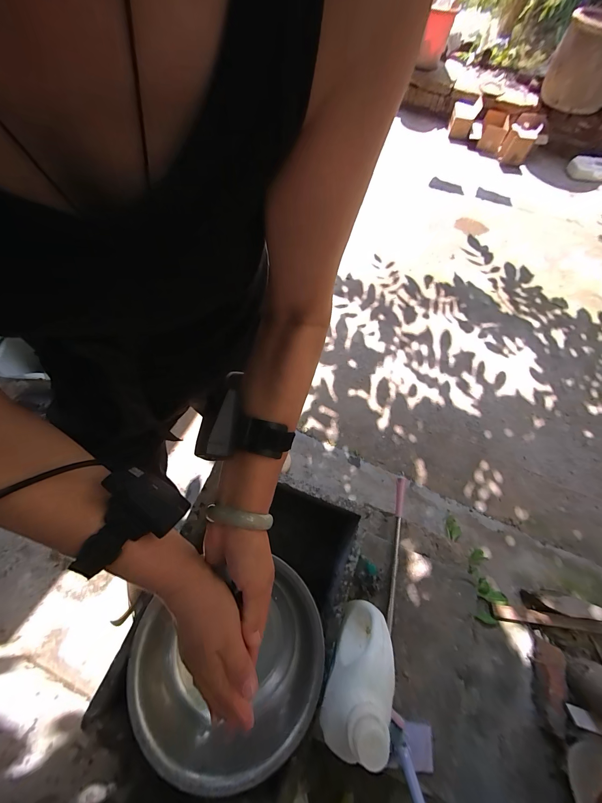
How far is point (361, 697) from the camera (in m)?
0.55
